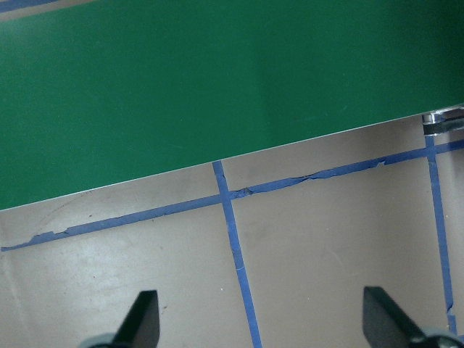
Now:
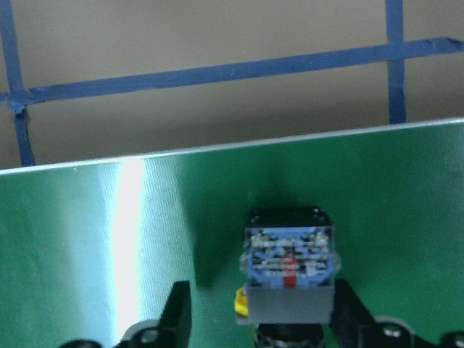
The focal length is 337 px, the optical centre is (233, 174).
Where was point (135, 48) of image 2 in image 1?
out of view
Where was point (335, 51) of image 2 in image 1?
out of view
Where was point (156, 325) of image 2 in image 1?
on the gripper
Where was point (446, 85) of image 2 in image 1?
out of view
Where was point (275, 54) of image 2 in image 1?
out of view
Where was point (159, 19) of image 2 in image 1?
out of view
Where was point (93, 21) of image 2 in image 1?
out of view
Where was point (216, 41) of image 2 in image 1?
out of view
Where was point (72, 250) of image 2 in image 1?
out of view
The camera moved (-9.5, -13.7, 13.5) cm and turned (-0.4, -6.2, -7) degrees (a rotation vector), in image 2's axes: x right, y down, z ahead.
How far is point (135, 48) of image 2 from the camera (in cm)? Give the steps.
In image 1: out of view, so can't triangulate
Depth ≈ 21.5 cm
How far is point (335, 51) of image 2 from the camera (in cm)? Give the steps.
In image 1: out of view, so can't triangulate
Depth ≈ 20.8 cm
